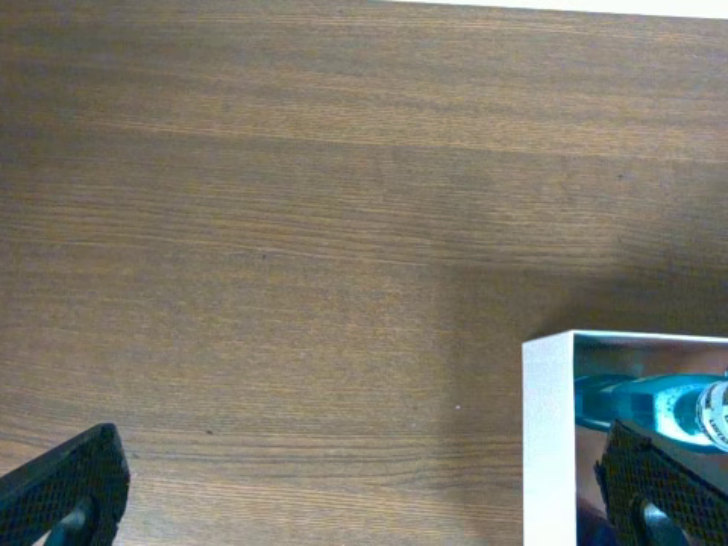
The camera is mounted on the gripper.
Which one is more distant from the lens: the spot at pixel (235, 373) or the spot at pixel (67, 97)?
Answer:
The spot at pixel (67, 97)
Looking at this photo, what's the depth of the spot at pixel (672, 213)? Round it.
Answer:
~41 cm
Estimate the camera's range to the spot at pixel (470, 181). Round it.
Answer:
~42 cm
What distance separates the spot at pixel (702, 158) from the camera? Round it.
Answer:
~42 cm
So how far away from us is the spot at pixel (528, 278) in this picture? Round it.
Answer:
~40 cm
What's the distance from my viewpoint to the spot at pixel (223, 203)? Round it.
Answer:
~42 cm
What's the straight distance from the spot at pixel (470, 181) over to the spot at pixel (528, 278)? Round it.
Answer:
~10 cm
what's the real distance the spot at pixel (223, 203) to the spot at pixel (235, 373)
Round it.
Answer:
~14 cm
